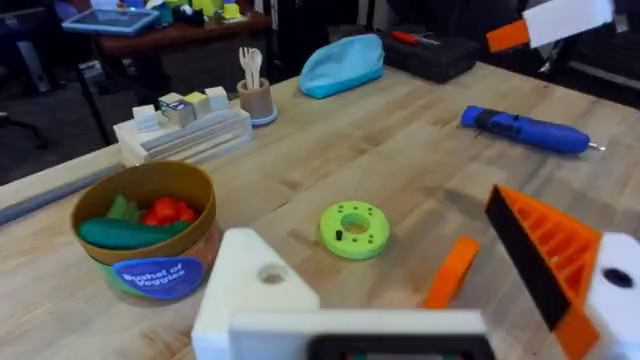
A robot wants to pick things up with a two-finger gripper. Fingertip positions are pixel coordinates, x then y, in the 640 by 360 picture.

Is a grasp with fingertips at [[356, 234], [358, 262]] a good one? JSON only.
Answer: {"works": true}

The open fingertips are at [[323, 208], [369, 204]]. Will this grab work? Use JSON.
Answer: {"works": false, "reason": "slips"}

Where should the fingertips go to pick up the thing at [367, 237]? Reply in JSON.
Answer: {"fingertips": [[334, 266], [353, 226]]}

